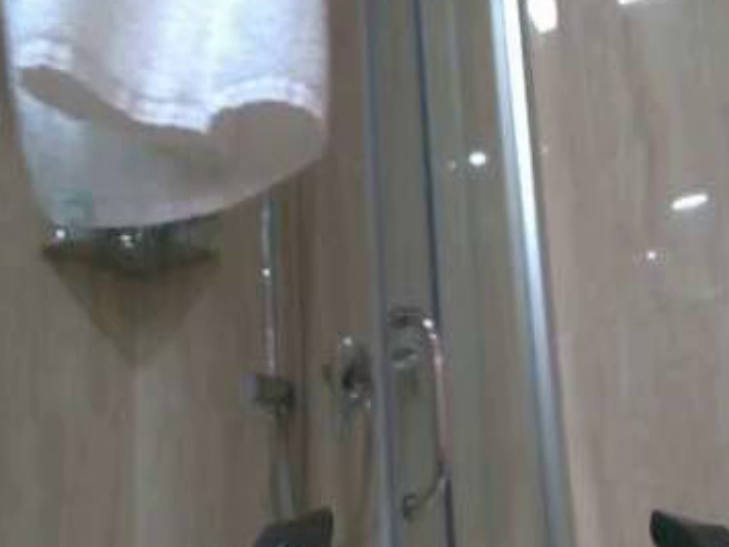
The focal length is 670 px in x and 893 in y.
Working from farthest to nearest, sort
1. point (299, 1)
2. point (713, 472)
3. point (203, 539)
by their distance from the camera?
point (203, 539) → point (713, 472) → point (299, 1)

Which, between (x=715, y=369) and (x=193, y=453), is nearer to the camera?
(x=715, y=369)

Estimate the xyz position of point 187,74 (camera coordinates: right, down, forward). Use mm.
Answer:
(-105, -90, 431)

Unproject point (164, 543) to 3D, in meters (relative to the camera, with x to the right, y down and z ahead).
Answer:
(-0.346, 0.361, 1.225)

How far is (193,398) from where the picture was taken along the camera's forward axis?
125.1cm

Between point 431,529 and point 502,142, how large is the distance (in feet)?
1.731

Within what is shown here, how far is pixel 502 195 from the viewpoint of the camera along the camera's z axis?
99.4 cm

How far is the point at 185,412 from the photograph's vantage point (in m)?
1.255

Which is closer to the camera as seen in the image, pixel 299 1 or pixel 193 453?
pixel 299 1

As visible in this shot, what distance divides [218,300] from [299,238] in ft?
0.610

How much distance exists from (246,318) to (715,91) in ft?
2.675

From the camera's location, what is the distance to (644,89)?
0.920 m

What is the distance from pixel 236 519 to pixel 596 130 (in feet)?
2.485

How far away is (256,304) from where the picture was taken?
122.0cm

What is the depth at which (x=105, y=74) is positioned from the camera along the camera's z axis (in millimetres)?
417

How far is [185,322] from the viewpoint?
1295mm

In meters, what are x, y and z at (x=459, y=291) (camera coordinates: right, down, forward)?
(0.150, 0.022, 1.004)

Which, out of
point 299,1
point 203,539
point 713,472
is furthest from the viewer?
point 203,539

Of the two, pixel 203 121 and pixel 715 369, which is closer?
pixel 203 121

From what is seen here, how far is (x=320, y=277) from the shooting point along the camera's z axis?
1164mm

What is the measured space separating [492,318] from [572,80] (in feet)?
0.969

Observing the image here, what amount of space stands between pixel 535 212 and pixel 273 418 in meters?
0.516

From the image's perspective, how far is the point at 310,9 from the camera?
424mm
